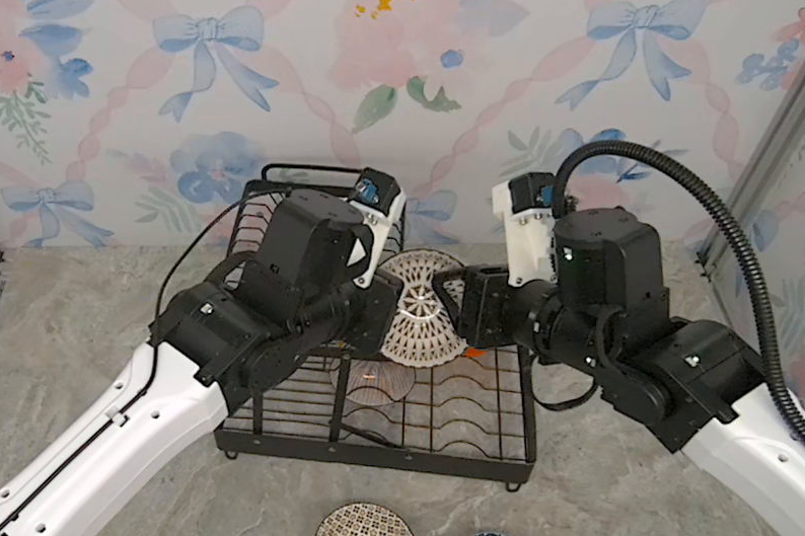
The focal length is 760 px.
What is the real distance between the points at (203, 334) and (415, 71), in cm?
66.7
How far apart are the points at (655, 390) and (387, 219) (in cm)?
25.0
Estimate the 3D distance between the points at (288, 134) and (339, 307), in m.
0.559
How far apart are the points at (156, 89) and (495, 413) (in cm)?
63.9
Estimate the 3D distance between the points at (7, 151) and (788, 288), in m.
1.151
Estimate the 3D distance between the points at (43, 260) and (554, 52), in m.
0.829
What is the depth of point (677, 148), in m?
1.116
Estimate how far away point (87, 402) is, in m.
1.055
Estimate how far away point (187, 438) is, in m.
0.499
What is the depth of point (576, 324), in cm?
57.3
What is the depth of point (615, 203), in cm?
119.6
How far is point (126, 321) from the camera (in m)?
1.137
